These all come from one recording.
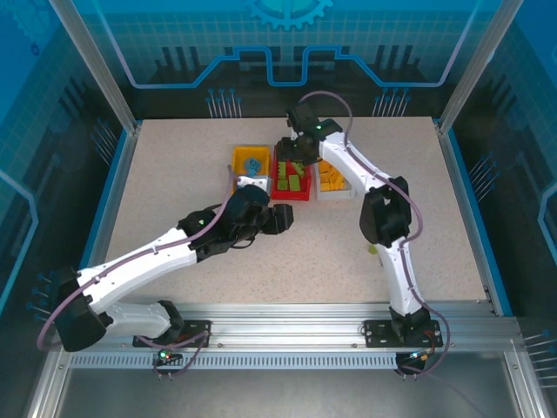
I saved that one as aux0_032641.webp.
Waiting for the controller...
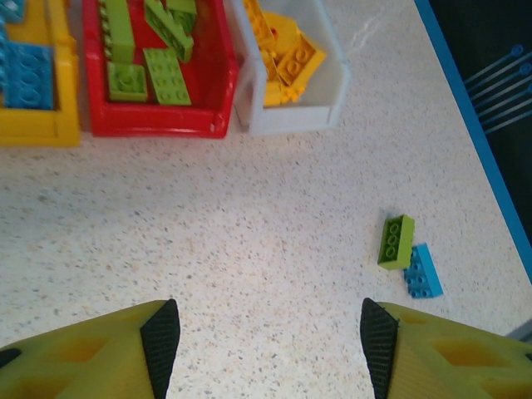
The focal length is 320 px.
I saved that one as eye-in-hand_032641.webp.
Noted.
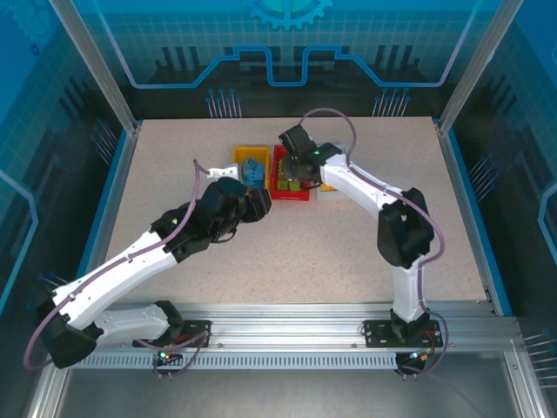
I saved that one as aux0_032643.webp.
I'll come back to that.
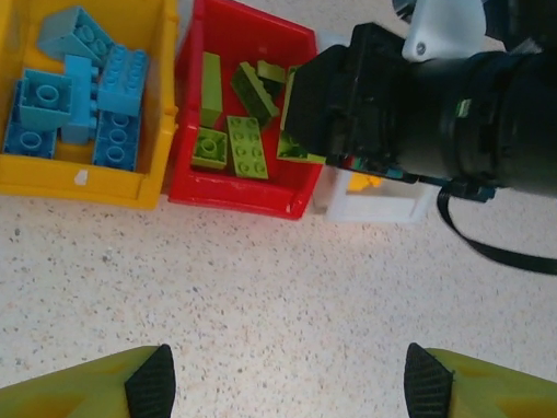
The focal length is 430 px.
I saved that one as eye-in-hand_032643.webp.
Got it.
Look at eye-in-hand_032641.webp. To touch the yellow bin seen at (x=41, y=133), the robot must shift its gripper 17.5 cm to the left, 0.7 cm up and 16.9 cm forward.
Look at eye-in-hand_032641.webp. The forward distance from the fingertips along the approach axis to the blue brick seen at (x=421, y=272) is 24.0 cm.
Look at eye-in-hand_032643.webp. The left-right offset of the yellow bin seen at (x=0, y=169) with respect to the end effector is 19.1 cm to the left.
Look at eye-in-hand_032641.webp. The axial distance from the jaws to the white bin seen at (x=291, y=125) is 28.7 cm.
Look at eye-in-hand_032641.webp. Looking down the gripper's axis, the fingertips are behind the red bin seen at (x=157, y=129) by 21.5 cm.
